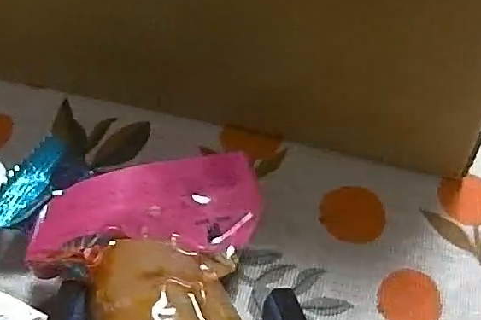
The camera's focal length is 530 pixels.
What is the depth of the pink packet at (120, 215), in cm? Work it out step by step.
Physical size ≈ 5.6 cm
Opposite edges: (36, 225), (260, 200)
Apparent size = √((260 - 36)² + (225 - 200)²) = 225 px
Distance = focal length · physical size / apparent size = 530 · 5.6 / 225 = 13.2 cm
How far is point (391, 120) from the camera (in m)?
0.146
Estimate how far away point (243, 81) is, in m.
0.160
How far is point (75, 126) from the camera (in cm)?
19.0
